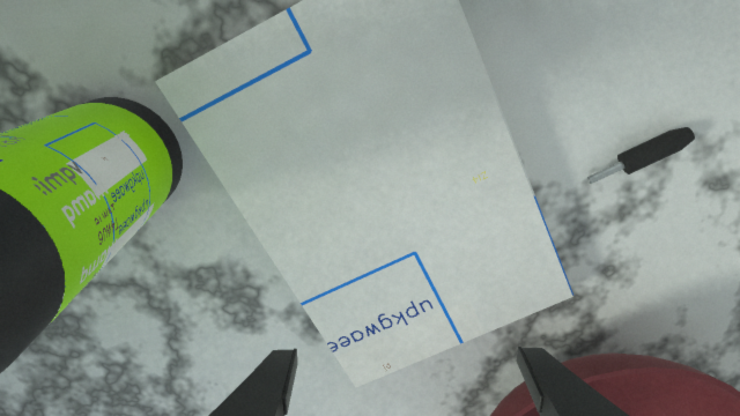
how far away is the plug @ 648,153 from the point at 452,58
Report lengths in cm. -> 10.5 cm
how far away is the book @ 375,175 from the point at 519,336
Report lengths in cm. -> 13.3 cm
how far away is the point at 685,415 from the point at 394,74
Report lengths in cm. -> 25.7 cm
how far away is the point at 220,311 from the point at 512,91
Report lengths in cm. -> 18.7 cm
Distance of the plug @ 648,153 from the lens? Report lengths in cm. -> 22.9 cm
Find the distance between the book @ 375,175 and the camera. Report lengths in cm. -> 22.2 cm
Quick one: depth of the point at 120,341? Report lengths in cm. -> 27.0 cm
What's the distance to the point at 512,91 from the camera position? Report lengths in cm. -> 22.6 cm
